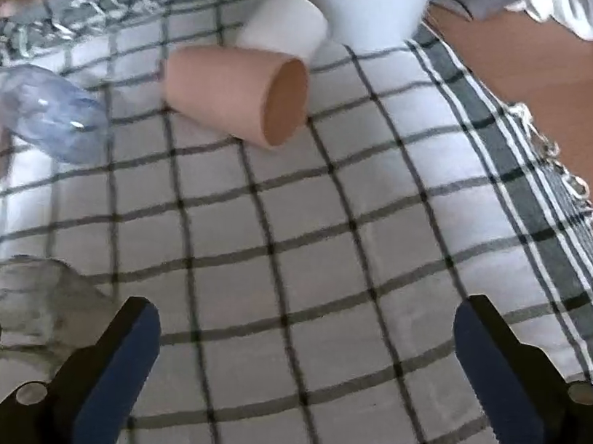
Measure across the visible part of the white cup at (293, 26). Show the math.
Real span ~ 6.7 cm
Opposite edges: (251, 15), (326, 35)
Span in pixels = sqrt((326 - 251)**2 + (35 - 15)**2) = 78 px
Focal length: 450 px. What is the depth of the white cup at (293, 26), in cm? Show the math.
Depth = focal length * real span / span in pixels = 450 * 6.7 / 78 = 38.7 cm
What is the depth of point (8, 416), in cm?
6.2
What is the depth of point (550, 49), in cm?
41.2
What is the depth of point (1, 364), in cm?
25.7
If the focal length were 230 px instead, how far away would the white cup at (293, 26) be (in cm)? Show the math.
Depth = focal length * real span / span in pixels = 230 * 6.7 / 78 = 19.8 cm
